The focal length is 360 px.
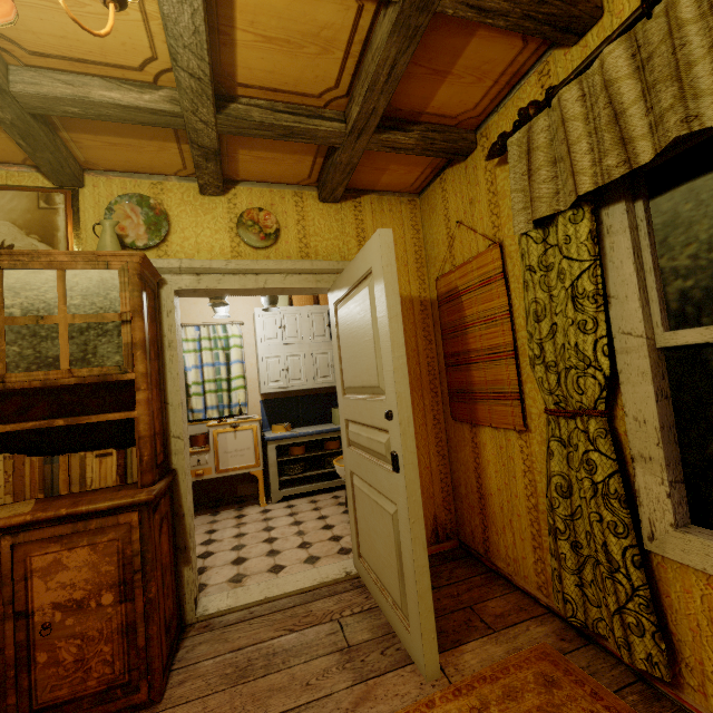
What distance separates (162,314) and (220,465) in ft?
8.03

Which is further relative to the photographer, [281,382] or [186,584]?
[281,382]

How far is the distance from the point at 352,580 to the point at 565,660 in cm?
133

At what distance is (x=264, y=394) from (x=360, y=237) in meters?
2.97

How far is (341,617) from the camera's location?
7.00 feet

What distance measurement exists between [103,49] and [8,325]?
1.34 m

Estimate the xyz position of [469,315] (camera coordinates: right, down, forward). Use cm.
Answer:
(78, -28, 245)

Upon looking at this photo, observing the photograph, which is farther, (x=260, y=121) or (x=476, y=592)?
(x=476, y=592)

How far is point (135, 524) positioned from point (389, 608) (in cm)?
141

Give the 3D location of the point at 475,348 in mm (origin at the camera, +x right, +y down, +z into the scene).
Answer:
(806, -57, 2422)

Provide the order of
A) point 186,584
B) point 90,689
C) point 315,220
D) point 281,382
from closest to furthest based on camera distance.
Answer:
point 90,689, point 186,584, point 315,220, point 281,382

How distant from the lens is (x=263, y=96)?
187 centimetres

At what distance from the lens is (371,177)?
8.93 ft

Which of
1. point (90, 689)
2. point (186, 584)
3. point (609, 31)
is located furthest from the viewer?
point (186, 584)

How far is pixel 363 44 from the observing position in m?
1.63

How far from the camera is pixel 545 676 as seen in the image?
5.18 feet

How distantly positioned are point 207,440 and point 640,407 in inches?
173

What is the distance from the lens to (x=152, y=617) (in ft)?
5.53

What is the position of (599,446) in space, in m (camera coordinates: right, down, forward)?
(1.05, 0.39, 1.54)

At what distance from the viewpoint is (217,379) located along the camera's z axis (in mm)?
4789

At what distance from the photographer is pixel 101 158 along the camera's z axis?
2217mm

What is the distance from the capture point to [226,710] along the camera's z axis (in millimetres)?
1589
